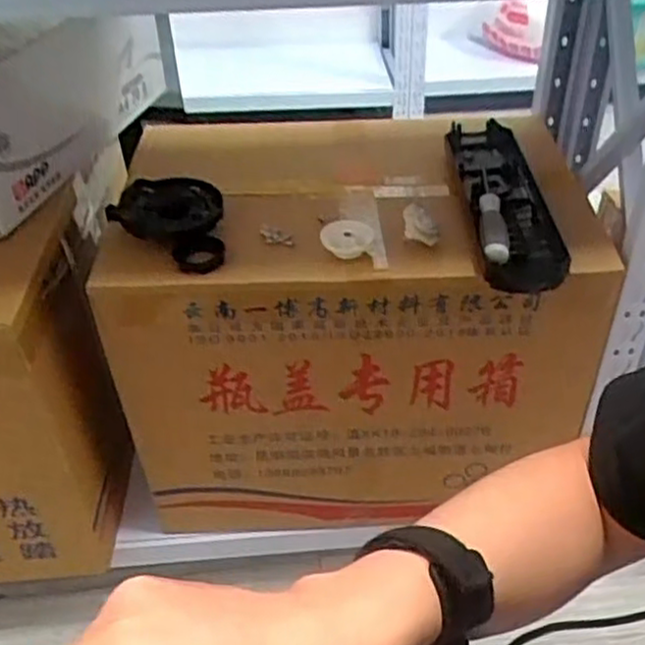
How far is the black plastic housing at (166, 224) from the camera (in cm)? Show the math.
Edges: (105, 214), (223, 214)
Real size ~ 13.5 cm
Size in the image = 223 - 105 = 118 px
Focal length ~ 730 px
Distance from the camera = focal length * real size / size in the image = 730 * 13.5 / 118 = 83.5 cm
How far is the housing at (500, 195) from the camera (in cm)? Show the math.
Edges: (487, 120), (537, 294)
Real size ~ 20.8 cm
Size in the image = sqrt((537 - 487)**2 + (294 - 120)**2) = 181 px
Distance from the camera = focal length * real size / size in the image = 730 * 20.8 / 181 = 83.9 cm
